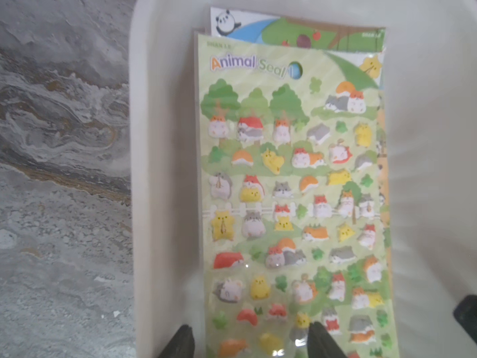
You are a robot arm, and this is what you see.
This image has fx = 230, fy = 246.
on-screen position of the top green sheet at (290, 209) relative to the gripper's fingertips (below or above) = above
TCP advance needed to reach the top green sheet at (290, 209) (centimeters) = 3.1
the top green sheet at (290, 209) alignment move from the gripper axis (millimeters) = 18 right and 39 up
